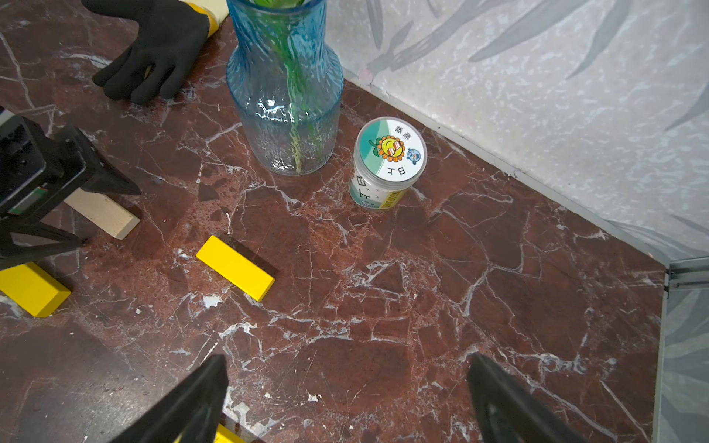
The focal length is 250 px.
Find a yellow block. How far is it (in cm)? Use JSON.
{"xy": [222, 259], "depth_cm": 29.6}
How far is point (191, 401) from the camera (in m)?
0.07
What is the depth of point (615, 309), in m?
0.36
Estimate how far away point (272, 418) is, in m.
0.27
